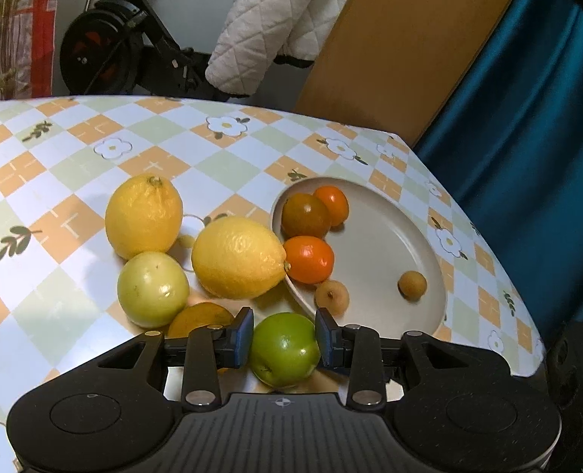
Measured from the camera, the closer of the shallow beige round plate at pixel column 389, row 234 and the pale yellow-green apple at pixel column 152, row 289 is the pale yellow-green apple.
Measured in 3D, the distance from the glossy orange tangerine at pixel column 309, row 259 to the pale yellow-green apple at pixel column 152, row 289 is 11.1 centimetres.
The 3D distance between the surface at column 230, row 198 and the round green apple at pixel column 283, row 348 comes to 16.5 centimetres.
The distance from the camera to the dark brownish-orange mandarin at pixel column 305, row 215 comes out to 22.6 centimetres.
